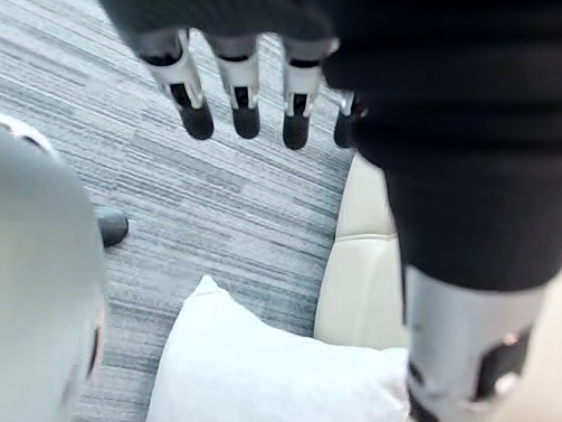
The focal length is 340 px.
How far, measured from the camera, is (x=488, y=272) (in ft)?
0.188

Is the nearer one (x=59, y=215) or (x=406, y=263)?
(x=406, y=263)

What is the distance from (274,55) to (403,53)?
0.682 m

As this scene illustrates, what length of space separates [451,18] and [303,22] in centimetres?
3.5

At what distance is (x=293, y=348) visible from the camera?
34.4 centimetres

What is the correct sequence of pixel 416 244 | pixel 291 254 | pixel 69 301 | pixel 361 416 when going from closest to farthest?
pixel 416 244
pixel 69 301
pixel 361 416
pixel 291 254

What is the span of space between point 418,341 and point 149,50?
0.115m

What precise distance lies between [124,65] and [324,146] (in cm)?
38.3

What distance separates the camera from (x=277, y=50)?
0.672m

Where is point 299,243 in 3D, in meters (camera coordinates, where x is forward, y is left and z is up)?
(0.657, -0.037, -0.063)

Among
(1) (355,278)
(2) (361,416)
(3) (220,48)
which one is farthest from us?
(1) (355,278)

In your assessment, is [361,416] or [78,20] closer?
[361,416]

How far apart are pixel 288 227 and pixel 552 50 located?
61.1 centimetres

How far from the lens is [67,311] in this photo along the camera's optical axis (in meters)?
0.152

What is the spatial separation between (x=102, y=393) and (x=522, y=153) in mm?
607

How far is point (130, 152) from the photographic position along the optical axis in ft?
1.819

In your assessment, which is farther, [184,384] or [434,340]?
[184,384]

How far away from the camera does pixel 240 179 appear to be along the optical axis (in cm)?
62.1

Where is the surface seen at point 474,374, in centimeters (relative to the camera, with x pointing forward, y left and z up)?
(7.1, -4.2, -3.5)

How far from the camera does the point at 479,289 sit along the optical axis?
0.194ft

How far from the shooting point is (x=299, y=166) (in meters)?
0.669

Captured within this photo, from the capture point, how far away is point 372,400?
0.984 feet

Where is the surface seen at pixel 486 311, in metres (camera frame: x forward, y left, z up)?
(0.061, -0.038, -0.019)
